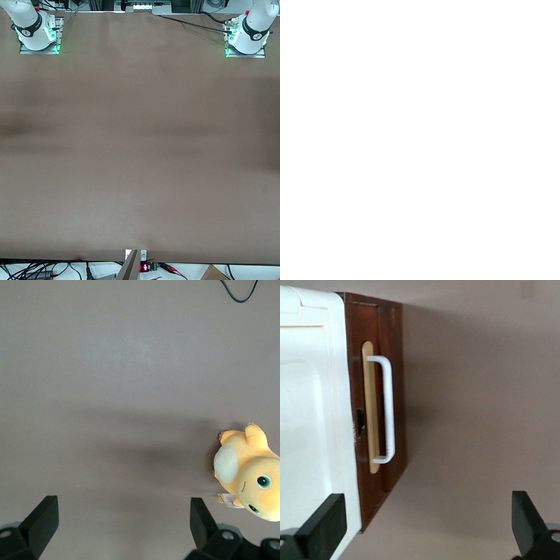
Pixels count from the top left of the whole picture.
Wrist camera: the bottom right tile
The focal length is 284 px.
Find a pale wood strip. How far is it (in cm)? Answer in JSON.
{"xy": [369, 406], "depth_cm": 42.0}
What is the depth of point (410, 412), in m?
0.594
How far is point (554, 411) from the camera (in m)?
0.539
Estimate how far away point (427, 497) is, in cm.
63.9
